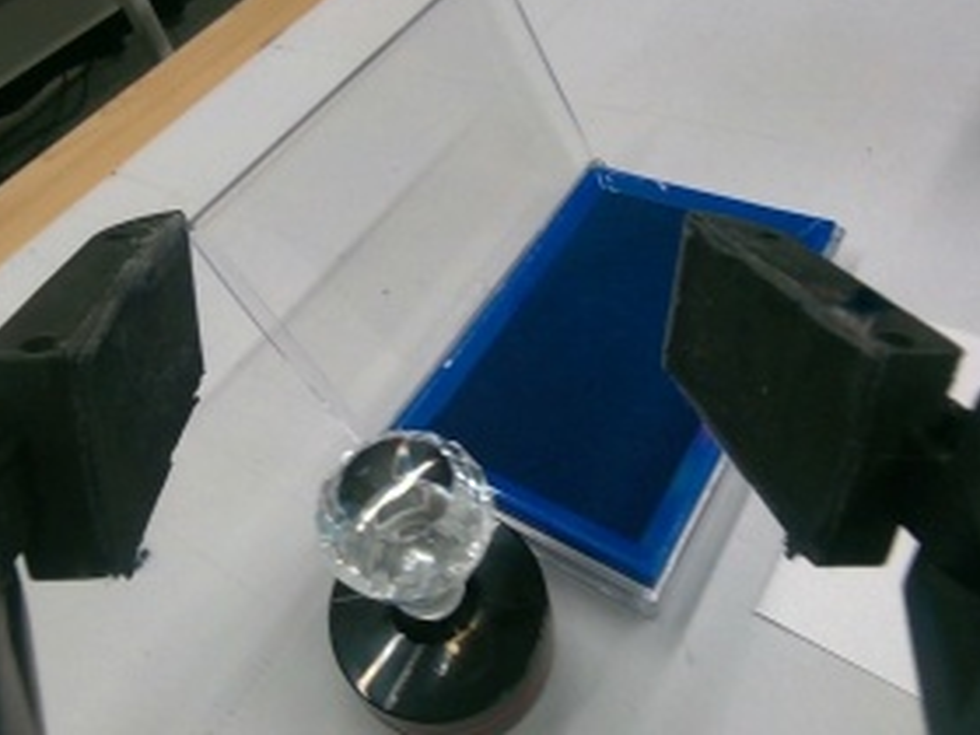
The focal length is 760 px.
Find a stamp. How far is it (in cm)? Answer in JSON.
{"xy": [425, 579], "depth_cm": 14.0}
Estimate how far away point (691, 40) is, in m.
0.344
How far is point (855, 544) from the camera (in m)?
0.080
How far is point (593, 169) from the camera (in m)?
0.277
